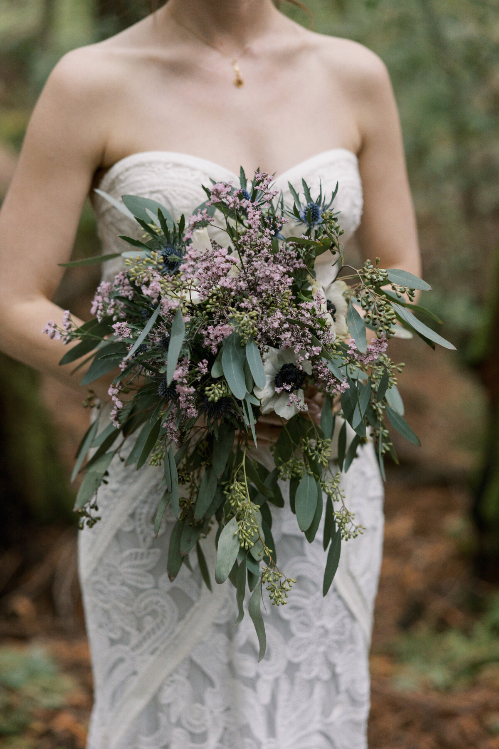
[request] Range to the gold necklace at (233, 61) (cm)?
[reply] 115.3 cm.
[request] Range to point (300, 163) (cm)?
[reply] 110.7 cm.
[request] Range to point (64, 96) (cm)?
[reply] 106.0 cm.
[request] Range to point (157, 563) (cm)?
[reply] 109.7 cm.
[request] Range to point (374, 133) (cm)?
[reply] 118.6 cm.
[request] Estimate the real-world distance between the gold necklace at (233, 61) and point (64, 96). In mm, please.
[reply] 203 mm.
